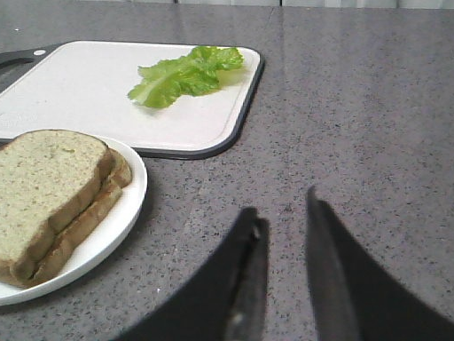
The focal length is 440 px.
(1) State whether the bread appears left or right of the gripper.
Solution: Left.
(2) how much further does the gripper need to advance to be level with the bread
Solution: 218 millimeters.
